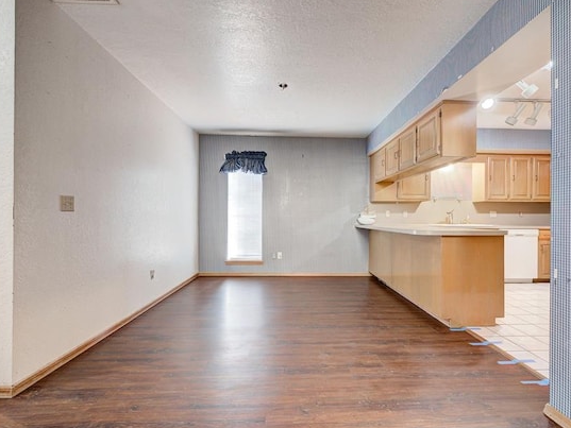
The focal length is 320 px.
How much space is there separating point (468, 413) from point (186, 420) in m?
1.55

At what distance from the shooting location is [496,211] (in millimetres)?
5773

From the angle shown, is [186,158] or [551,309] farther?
[186,158]

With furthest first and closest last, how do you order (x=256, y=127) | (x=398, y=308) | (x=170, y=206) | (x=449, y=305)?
(x=256, y=127)
(x=170, y=206)
(x=398, y=308)
(x=449, y=305)

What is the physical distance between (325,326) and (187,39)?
286 centimetres

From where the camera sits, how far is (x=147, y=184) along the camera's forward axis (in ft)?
12.3

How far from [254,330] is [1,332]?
6.00 feet

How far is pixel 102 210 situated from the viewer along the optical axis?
285 centimetres

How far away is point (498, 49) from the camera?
2.13 meters

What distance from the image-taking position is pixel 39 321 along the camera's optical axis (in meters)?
2.12

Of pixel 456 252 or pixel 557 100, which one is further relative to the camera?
pixel 456 252

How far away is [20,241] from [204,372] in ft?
4.69

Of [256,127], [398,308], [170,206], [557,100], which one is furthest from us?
[256,127]

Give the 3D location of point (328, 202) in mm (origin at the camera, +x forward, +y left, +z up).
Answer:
(5926, -799, 217)

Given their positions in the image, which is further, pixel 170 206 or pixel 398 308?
pixel 170 206

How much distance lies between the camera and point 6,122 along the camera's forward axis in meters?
1.93

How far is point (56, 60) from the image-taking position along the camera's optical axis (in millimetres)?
2291

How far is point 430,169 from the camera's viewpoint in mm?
4438

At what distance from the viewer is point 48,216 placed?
2215 millimetres

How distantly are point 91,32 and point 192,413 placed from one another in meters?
2.88

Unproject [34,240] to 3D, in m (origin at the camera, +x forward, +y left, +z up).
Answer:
(2.09, 1.61, -0.17)

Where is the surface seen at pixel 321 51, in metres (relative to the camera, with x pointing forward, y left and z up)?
(2.79, -0.32, 1.42)

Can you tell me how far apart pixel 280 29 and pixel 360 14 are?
0.61m
